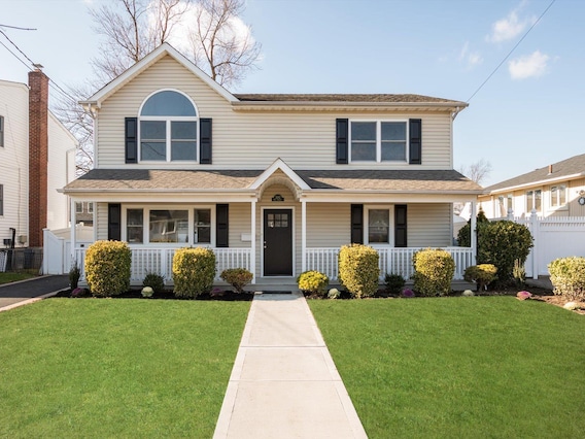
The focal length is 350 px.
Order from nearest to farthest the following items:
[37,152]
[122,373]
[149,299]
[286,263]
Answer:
[122,373] → [149,299] → [286,263] → [37,152]

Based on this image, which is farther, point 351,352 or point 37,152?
point 37,152

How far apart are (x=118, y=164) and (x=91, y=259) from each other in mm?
4111

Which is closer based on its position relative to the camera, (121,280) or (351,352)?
(351,352)

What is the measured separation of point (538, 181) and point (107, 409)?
22.0 meters

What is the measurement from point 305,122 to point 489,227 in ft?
21.9

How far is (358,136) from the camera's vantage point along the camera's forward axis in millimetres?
12489

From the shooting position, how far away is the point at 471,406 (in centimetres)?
407

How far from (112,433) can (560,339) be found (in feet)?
22.8

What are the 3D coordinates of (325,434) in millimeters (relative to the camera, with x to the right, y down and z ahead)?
(332, 2148, 3551)

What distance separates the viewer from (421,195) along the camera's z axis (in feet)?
35.7

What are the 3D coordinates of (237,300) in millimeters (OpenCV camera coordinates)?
(-1421, 2075, 9033)

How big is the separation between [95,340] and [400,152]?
421 inches

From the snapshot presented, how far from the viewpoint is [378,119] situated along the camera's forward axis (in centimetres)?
1238

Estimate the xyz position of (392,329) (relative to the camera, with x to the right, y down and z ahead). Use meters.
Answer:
(1.88, 2.06, 6.70)

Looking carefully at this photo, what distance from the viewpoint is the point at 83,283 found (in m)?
10.3

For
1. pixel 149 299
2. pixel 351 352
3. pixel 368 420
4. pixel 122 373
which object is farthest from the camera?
pixel 149 299

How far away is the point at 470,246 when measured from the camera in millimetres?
11459

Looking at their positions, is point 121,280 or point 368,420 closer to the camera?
point 368,420

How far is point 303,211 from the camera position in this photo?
10526mm

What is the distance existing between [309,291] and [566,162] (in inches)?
753

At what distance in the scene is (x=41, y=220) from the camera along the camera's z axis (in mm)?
16915

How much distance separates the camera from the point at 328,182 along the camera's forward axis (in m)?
11.2
